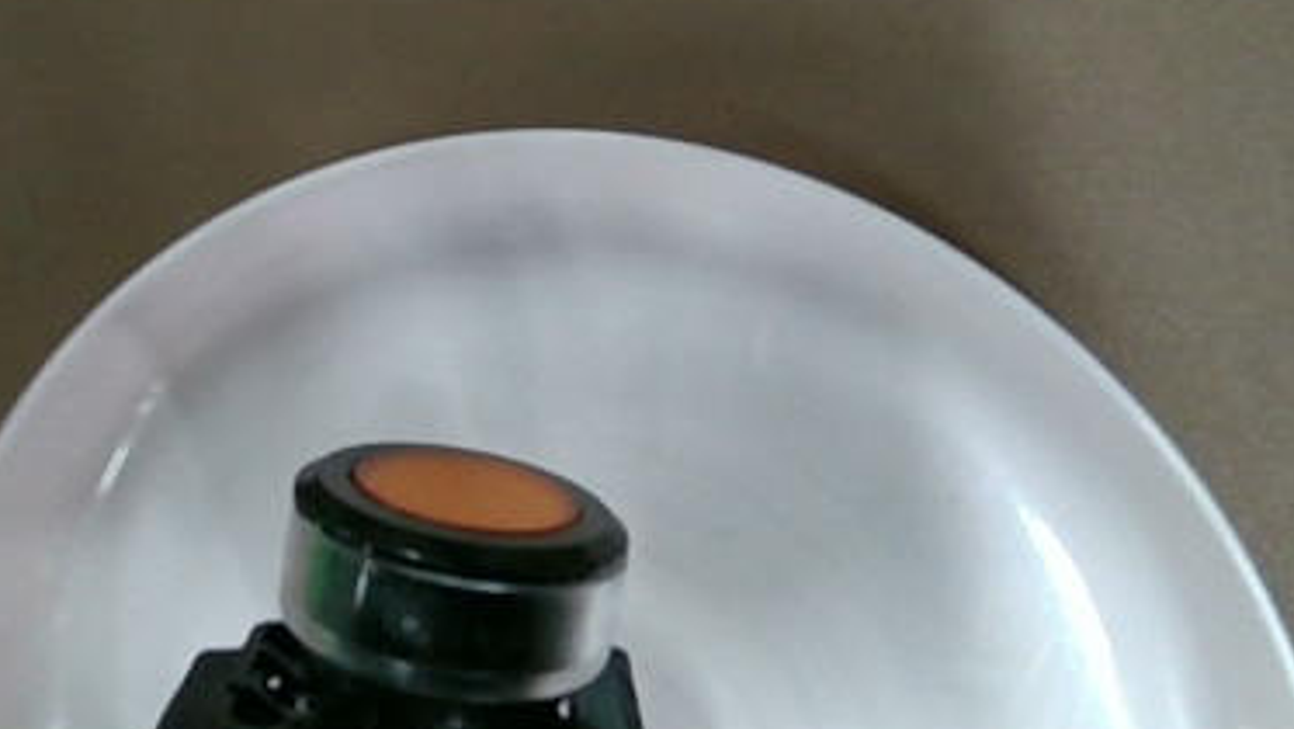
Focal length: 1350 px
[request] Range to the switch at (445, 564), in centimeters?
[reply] About 12.8 centimeters
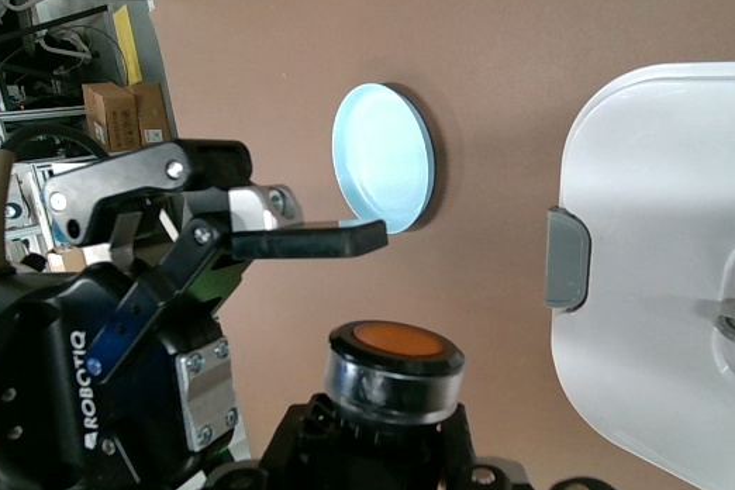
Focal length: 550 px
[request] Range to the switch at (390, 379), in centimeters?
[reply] About 12.5 centimeters
